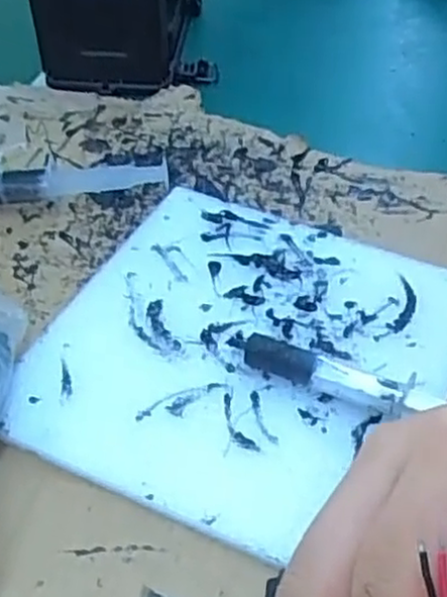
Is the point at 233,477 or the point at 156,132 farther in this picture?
the point at 156,132

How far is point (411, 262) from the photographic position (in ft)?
1.363

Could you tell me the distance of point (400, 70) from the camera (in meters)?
0.583

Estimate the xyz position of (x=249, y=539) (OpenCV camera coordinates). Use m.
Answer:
(0.011, 0.102, 0.302)

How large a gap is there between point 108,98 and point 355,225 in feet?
0.728

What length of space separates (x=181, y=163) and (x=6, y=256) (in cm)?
13.5

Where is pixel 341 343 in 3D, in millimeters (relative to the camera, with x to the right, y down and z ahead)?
(61, 24, 375)

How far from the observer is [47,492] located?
1.085 feet

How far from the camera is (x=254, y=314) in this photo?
1.276 feet

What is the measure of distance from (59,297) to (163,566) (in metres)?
0.174

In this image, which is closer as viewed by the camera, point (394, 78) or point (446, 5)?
point (394, 78)

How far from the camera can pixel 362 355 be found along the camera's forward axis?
1.210 feet

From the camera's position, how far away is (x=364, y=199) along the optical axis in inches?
18.58

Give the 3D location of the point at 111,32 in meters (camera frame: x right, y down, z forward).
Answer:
(-0.081, -0.192, 0.550)

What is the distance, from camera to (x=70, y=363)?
0.369 metres

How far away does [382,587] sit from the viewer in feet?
0.489

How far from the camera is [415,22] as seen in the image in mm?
642

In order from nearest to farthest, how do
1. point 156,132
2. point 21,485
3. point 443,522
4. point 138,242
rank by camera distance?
point 443,522
point 21,485
point 138,242
point 156,132

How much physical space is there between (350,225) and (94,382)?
0.192 metres

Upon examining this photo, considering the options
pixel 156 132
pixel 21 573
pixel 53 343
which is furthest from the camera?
pixel 156 132

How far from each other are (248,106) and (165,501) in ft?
1.072

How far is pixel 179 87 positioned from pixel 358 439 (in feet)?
1.096
